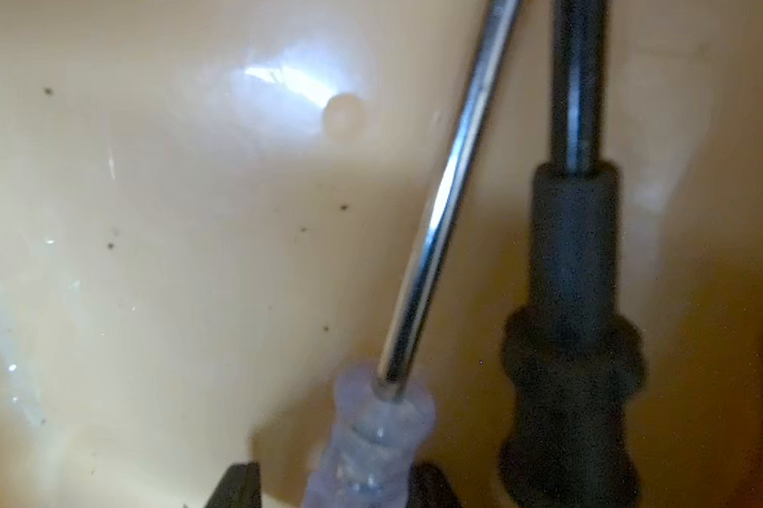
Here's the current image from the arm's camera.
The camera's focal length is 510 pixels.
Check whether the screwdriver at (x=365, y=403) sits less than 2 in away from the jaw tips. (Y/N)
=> Y.
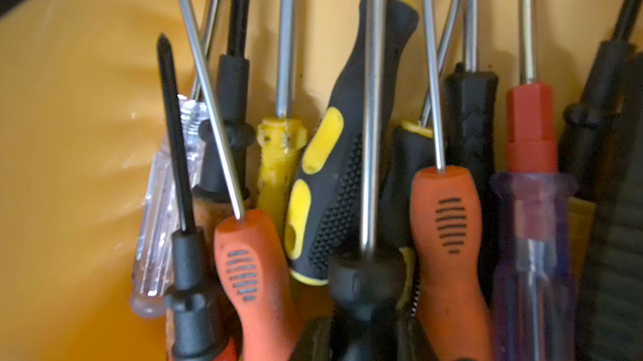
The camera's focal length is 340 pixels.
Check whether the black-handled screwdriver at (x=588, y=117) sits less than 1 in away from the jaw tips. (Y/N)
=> N.
